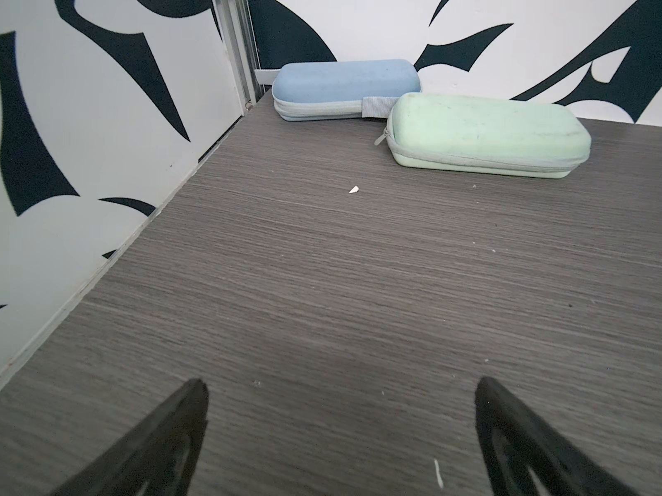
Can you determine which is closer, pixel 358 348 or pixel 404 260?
pixel 358 348

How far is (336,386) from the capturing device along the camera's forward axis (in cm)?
15.6

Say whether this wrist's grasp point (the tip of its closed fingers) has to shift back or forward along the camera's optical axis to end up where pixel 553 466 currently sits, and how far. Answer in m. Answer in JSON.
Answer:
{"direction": "back", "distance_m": 0.032}

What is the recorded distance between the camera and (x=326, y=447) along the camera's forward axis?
139 millimetres

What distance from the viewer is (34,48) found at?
0.198 meters

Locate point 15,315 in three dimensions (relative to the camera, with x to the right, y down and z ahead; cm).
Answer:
(-24.6, 5.0, 21.5)

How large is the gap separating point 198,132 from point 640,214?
1.530ft

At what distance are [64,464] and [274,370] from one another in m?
0.107

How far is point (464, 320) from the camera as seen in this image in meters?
0.180

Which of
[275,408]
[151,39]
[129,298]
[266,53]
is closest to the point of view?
[275,408]

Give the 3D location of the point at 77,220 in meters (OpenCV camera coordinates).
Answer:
(-0.226, -0.023, 0.245)

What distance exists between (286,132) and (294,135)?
0.013 metres

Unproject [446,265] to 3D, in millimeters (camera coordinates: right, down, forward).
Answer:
(85, 12, 206)

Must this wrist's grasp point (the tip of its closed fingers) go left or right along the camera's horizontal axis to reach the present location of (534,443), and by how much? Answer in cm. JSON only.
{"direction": "right", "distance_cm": 5.1}

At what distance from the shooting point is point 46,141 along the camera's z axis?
21.4cm

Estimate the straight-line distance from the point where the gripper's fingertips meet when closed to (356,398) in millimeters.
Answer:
64

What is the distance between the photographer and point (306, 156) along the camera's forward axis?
0.987 feet

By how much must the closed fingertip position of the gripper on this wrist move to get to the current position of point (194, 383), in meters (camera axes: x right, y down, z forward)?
(-0.043, -0.008, -0.007)

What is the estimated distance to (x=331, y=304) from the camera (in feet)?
0.616

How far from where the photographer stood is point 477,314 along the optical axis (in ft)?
0.597

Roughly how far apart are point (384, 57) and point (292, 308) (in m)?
0.353

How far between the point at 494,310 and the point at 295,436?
14.2 cm

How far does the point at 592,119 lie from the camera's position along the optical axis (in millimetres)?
353

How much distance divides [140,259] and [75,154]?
0.109m

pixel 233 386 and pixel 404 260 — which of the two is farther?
pixel 404 260

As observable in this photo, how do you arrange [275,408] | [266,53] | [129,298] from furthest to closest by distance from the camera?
1. [266,53]
2. [129,298]
3. [275,408]
